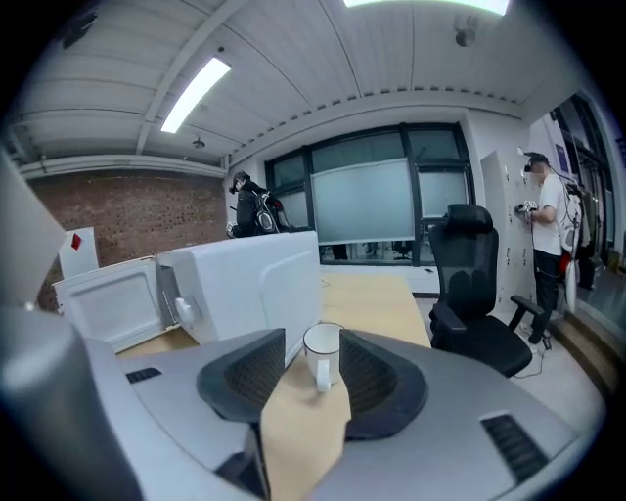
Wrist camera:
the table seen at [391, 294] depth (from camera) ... 54 cm.
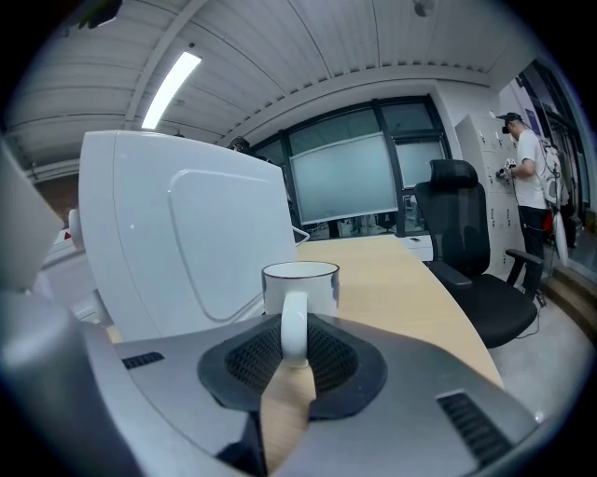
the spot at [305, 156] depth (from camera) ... 231 cm.
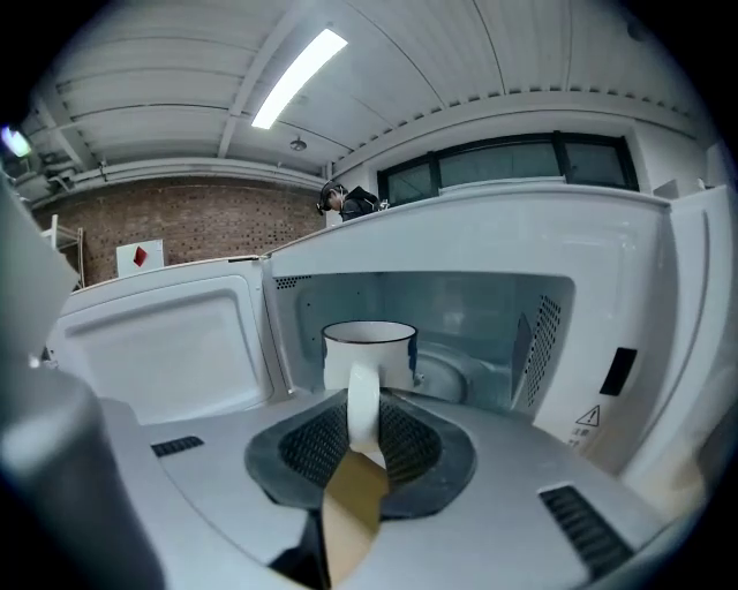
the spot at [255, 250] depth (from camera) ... 238 cm.
